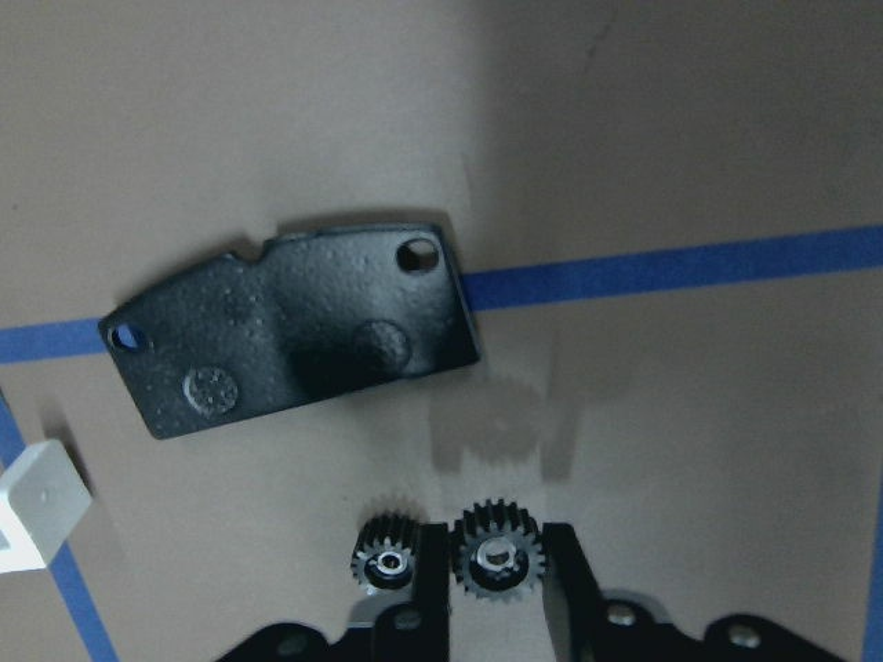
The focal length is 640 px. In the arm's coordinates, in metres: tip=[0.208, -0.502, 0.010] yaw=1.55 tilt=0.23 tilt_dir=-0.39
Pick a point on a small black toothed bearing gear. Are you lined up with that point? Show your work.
Small black toothed bearing gear: at (498, 559)
Where the gripper would land: (494, 562)
Gap right in the picture ≈ 0.001 m
Gap up in the picture ≈ 0.006 m
Picture right, in the arm's axes = (cos(yaw), sin(yaw)) = (cos(1.55), sin(1.55)) = (0.021, 1.000)
Picture up, in the arm's axes = (-sin(yaw), cos(yaw)) = (-1.000, 0.021)
Move = gap right * picture right + gap up * picture up = 0.001 * (0.021, 1.000) + 0.006 * (-1.000, 0.021) = (-0.006, 0.001) m
Goal = tip + move = (0.208, -0.502) + (-0.006, 0.001) = (0.202, -0.501) m
Distance to move = sqrt((-0.006)^2 + 0.001^2) = 0.006 m
Lined up (within 0.02 m)? 0.006 < 0.02, so yes
